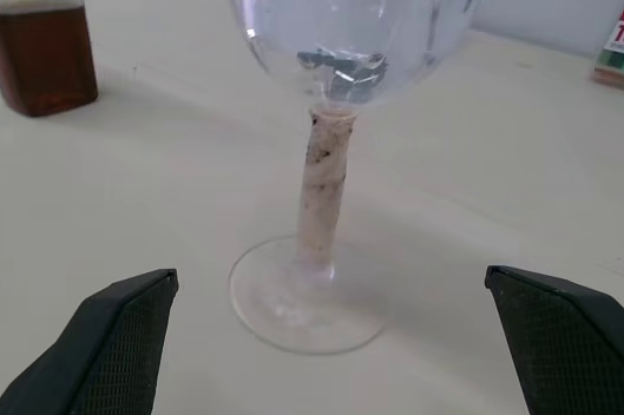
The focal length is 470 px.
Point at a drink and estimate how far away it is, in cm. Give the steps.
Pixel: (39, 50)
Opposite edges: (27, 0), (47, 114)
Span in the image = √((47 − 27)² + (114 − 0)²) = 116 px
Actual span ≈ 6.6 cm
Depth = focal length × actual span / span in the image = 470 × 6.6 / 116 = 26.7 cm
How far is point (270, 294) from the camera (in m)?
0.187
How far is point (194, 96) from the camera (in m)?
0.337
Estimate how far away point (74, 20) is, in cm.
28.3
